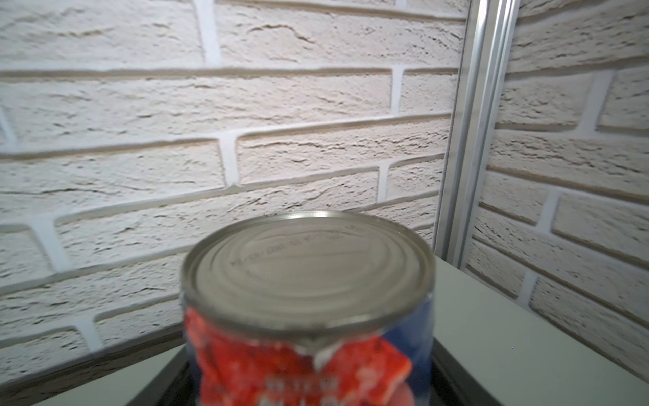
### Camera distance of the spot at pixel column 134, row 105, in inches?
~6.7in

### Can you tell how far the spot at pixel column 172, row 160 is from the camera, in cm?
~19.2cm

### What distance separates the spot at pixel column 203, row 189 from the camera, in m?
~0.208m

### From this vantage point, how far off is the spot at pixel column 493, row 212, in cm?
~28.7cm

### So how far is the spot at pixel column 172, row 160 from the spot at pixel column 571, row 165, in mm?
~363mm

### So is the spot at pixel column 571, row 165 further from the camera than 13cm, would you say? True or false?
true

